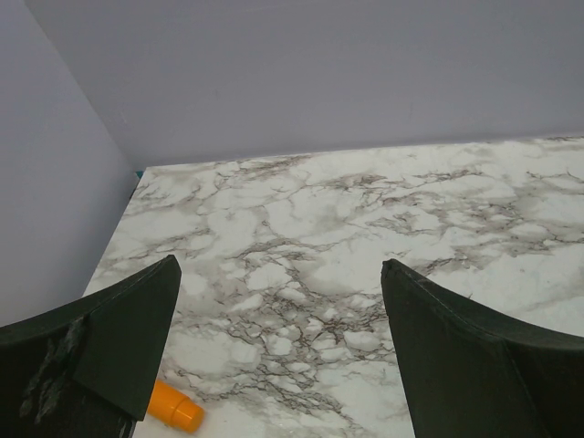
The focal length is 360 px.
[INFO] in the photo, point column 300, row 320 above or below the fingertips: below
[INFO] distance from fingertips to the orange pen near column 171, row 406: 11 in
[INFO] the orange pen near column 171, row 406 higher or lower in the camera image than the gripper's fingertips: lower
